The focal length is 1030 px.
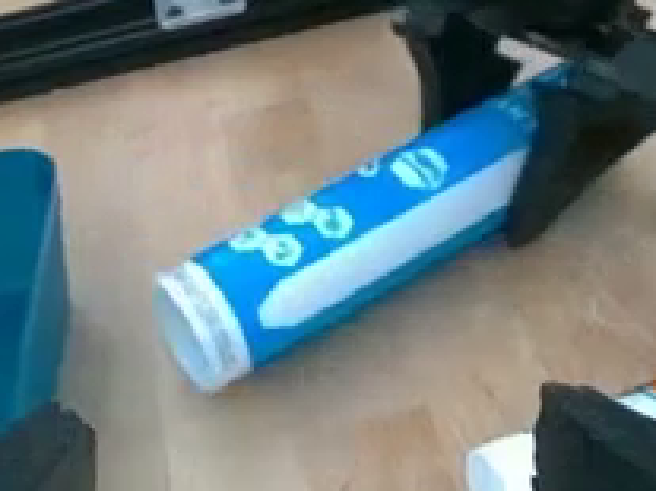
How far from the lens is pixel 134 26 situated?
58.1 cm

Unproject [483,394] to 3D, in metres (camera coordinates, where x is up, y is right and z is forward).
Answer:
(-0.053, 0.054, 0.374)

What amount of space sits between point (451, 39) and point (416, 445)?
16.6cm

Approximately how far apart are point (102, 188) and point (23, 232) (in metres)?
0.074

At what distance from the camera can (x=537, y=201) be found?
0.397 meters

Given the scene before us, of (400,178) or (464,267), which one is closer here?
(400,178)

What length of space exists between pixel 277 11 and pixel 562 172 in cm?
24.0

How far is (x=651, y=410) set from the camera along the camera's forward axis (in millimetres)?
304

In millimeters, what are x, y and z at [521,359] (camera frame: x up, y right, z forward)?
(-42, 69, 385)

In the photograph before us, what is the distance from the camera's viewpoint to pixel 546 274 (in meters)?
0.416

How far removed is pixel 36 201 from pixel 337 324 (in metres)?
0.135

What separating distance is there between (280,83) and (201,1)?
0.085 m

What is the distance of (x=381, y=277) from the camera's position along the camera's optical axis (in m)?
0.374

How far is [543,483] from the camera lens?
0.345ft

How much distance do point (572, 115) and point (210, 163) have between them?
189 mm

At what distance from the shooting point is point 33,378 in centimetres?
33.7

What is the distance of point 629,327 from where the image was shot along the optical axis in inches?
15.33

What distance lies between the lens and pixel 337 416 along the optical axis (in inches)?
14.72

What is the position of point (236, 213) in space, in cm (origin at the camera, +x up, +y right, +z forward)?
(1.4, -4.3, 46.8)

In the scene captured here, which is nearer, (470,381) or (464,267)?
(470,381)
